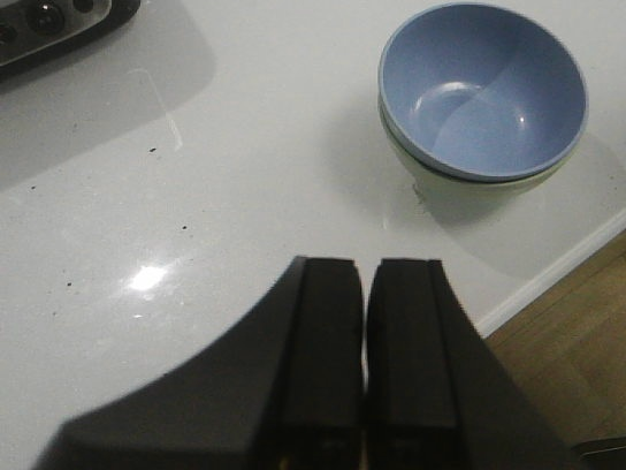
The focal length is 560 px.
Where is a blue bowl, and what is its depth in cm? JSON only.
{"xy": [481, 98], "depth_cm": 41.6}
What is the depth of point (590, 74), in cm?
45.4
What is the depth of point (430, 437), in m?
0.071
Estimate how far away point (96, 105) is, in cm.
45.2
